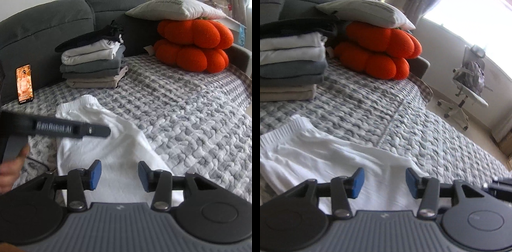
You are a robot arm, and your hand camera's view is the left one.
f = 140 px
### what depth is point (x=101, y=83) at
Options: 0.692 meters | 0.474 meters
0.474 meters

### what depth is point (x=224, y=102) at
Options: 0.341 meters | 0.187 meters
0.341 meters

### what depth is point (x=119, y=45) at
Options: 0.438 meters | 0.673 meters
0.438 meters

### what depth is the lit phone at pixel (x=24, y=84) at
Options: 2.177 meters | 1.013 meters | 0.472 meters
0.472 meters

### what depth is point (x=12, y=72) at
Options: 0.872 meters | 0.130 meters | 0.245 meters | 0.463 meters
0.463 meters

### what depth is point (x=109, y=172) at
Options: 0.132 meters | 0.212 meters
0.212 meters

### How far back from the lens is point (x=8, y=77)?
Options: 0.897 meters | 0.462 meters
0.462 meters

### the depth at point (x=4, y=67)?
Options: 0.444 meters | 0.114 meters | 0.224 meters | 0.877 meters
0.444 meters

